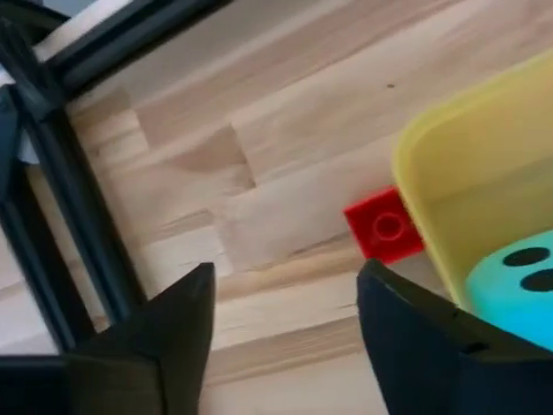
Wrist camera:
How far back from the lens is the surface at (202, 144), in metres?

around 0.216 metres

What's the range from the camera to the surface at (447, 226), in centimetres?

around 19.2 centimetres

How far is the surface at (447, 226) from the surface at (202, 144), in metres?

around 0.139 metres

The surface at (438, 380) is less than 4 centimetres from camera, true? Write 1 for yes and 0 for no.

0

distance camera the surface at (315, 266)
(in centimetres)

around 21.3 centimetres

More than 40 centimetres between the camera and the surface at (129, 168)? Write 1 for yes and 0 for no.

0

